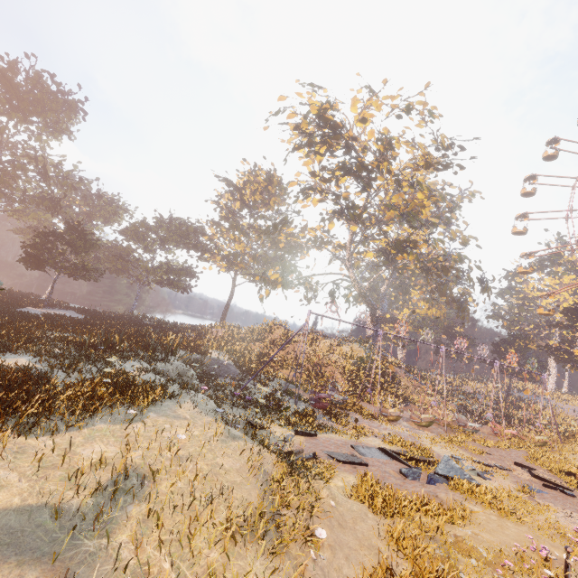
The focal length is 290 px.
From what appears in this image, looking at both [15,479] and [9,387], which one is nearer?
[15,479]

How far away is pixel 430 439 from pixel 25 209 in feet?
175

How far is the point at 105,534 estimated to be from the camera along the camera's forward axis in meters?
4.66

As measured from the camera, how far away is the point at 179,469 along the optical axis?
663 cm

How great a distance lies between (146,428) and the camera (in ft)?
25.5

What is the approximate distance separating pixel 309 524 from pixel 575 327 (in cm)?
5248

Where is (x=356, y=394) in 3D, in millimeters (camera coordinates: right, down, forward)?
(5999, 9380, 25766)

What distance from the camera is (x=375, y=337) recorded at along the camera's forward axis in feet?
128

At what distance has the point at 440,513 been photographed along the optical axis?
8.95m

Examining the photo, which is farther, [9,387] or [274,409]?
[274,409]

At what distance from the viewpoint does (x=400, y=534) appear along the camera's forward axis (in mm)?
7070

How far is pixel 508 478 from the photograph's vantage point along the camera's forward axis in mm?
14312

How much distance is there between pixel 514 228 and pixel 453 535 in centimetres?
4246

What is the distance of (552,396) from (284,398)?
71095mm

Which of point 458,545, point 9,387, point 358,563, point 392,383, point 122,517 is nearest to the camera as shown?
point 122,517

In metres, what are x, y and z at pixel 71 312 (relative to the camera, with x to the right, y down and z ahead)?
(-22.78, 2.42, 30.31)

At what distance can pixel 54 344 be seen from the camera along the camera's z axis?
536 inches

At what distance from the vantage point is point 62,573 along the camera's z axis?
3926 millimetres

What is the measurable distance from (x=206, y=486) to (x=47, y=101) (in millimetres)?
46765

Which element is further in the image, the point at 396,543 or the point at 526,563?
the point at 526,563

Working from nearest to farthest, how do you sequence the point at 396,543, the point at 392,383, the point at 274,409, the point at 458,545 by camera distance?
the point at 396,543 → the point at 458,545 → the point at 274,409 → the point at 392,383

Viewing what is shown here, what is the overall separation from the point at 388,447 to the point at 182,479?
11643mm

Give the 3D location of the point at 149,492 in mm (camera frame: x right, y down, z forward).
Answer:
(-2616, 3818, 5418)
